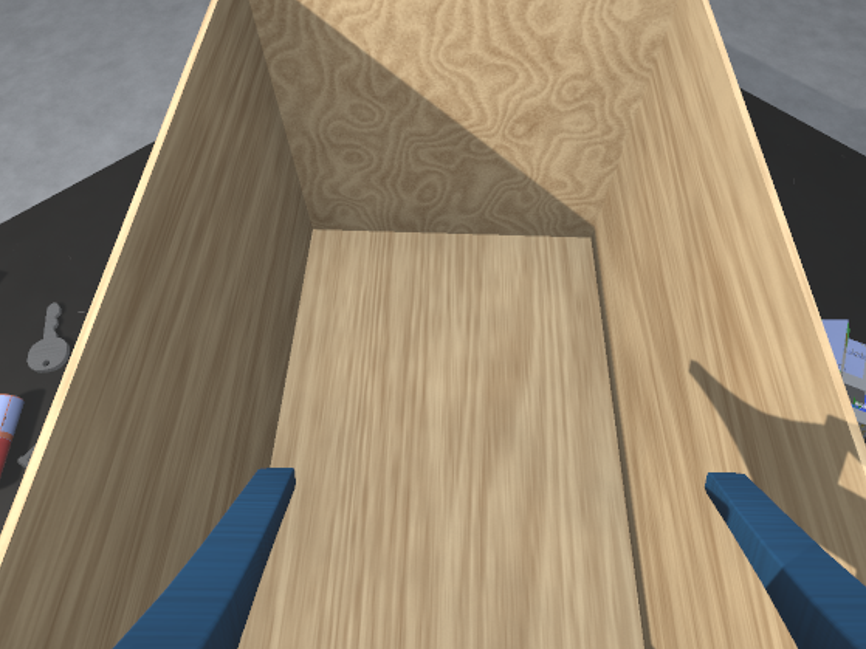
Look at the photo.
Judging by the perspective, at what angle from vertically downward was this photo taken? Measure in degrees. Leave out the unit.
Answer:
31
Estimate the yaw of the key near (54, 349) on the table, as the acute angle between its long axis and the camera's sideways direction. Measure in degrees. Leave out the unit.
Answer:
78
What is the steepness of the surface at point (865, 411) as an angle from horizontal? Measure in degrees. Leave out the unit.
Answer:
0
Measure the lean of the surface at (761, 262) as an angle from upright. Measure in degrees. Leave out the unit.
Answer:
0
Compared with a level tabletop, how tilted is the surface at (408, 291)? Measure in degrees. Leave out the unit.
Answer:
0
